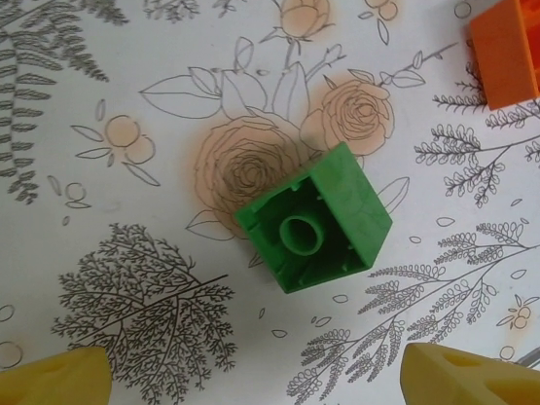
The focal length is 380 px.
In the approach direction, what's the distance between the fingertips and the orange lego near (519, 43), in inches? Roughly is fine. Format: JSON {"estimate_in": 2}
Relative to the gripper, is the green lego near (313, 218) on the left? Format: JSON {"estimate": false}
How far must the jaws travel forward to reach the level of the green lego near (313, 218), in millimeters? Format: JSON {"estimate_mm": 28}
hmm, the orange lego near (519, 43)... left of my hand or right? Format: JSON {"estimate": "right"}
